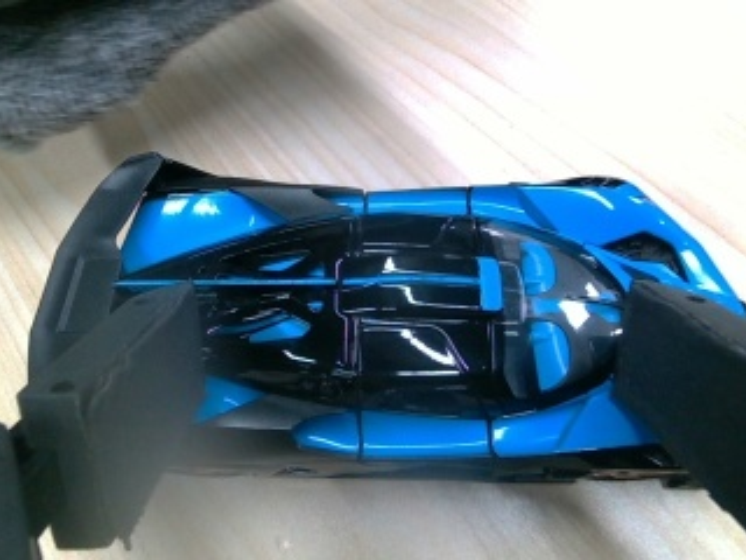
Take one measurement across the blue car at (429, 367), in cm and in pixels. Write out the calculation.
True size ≈ 6.3 cm
Endpoints: (426, 469), (436, 187)
Size in pixels = sqrt((436 - 426)^2 + (469 - 187)^2) = 282 px
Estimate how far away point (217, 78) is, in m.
0.178
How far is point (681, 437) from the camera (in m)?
0.074
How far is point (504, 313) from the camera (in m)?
0.097
